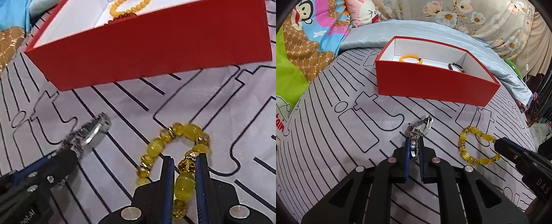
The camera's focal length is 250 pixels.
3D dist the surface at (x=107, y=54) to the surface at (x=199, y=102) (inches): 3.5
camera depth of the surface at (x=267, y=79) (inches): 6.7
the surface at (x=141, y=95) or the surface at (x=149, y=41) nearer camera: surface at (x=149, y=41)
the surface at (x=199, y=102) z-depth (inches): 7.4
